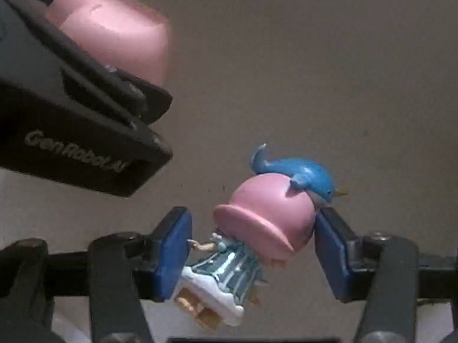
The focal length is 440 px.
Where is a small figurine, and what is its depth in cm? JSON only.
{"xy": [265, 221], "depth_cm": 13.5}
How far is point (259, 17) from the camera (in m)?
0.268
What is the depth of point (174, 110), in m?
0.234
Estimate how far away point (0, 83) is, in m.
0.066
